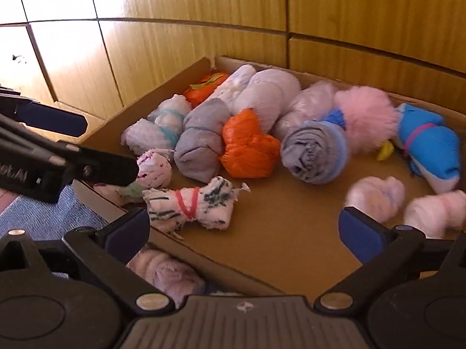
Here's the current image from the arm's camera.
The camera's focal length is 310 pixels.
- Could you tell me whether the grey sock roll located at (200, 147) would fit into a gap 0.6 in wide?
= no
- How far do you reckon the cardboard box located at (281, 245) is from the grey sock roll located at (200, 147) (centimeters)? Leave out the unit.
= 9.8
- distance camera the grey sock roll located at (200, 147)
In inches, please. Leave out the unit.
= 9.6
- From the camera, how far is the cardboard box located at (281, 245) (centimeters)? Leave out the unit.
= 20.1
